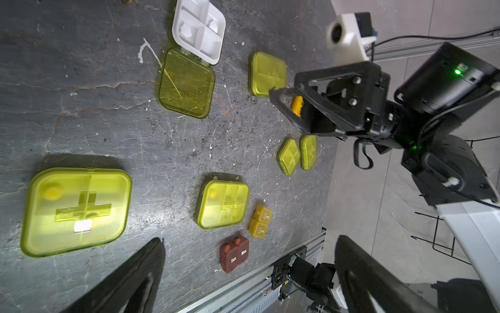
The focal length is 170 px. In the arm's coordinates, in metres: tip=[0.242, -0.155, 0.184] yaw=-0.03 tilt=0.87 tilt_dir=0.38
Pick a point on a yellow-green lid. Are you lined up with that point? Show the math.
Yellow-green lid: pixel (187, 82)
Going straight down, the gripper lands at: (144, 179)
Offset right in the image ~ 0.055 m
Offset up in the image ~ 0.110 m
Image right, in the arm's axes = (cos(yaw), sin(yaw)) = (cos(-0.03), sin(-0.03)) = (1.000, -0.030)
Image up, in the arm's axes = (-sin(yaw), cos(yaw)) = (0.030, 1.000)
Move = offset right * image right + offset up * image up = 0.055 * (1.000, -0.030) + 0.110 * (0.030, 1.000) = (0.058, 0.108) m
Target = tip + move = (0.242, -0.155) + (0.058, 0.108) = (0.300, -0.047) m
Length of the move = sqrt(0.058**2 + 0.108**2) = 0.123 m
Lined up (within 0.02 m)? 0.123 >= 0.02, so no
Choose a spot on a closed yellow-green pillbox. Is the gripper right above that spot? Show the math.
Closed yellow-green pillbox: pixel (268, 72)
Going straight down, the gripper lands at: (144, 179)
Offset right in the image ~ 0.204 m
Offset up in the image ~ 0.144 m
Image right, in the arm's axes = (cos(yaw), sin(yaw)) = (cos(-0.03), sin(-0.03)) = (1.000, -0.030)
Image up, in the arm's axes = (-sin(yaw), cos(yaw)) = (0.030, 1.000)
Move = offset right * image right + offset up * image up = 0.204 * (1.000, -0.030) + 0.144 * (0.030, 1.000) = (0.208, 0.138) m
Target = tip + move = (0.242, -0.155) + (0.208, 0.138) = (0.450, -0.017) m
Length of the move = sqrt(0.208**2 + 0.138**2) = 0.250 m
Lined up (within 0.02 m)? 0.250 >= 0.02, so no
